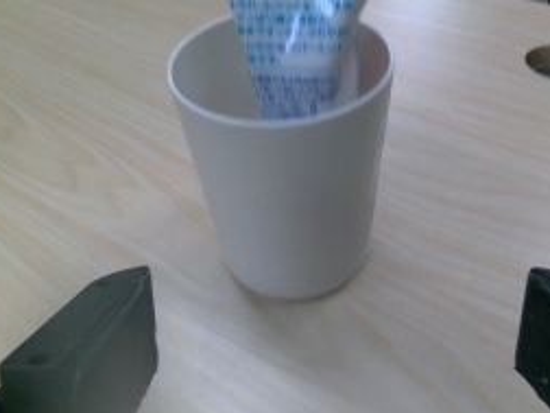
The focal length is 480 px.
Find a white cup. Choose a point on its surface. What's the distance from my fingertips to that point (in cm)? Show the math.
Where the fingertips would meet: at (331, 289), depth ≈ 11.2 cm
White cup: at (289, 169), depth ≈ 14.8 cm
Forward = object depth − fingertip depth = 14.8 − 11.2 = 3.6 cm
Right of the fingertips ≈ -1.0 cm
Down from the fingertips ≈ -3.5 cm
Total distance = √(forward² + right² + down²) = √(3.6² + (-1.0)² + (-3.5)²) = 5.1 cm
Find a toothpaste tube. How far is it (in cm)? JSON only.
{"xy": [295, 31], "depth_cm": 13.0}
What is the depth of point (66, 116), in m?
0.32
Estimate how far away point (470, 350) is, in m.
0.19
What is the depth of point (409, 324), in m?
0.20
